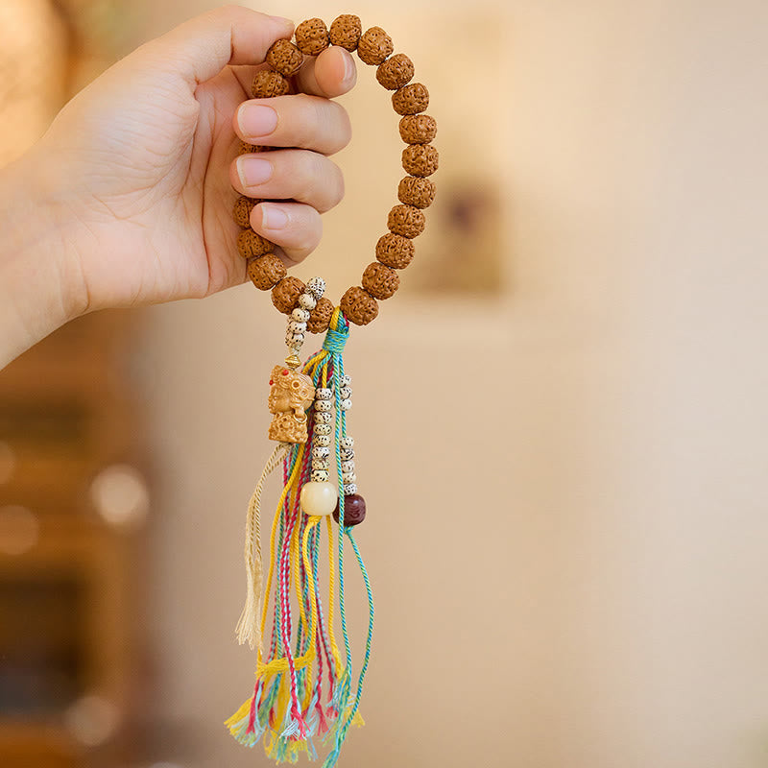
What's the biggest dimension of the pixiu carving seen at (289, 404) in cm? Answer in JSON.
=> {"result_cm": 2.1}
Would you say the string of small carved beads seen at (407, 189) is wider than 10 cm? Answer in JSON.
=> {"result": false}
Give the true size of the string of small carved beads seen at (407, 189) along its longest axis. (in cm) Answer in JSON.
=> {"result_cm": 9.5}
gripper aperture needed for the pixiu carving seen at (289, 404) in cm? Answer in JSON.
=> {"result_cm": 1.3}
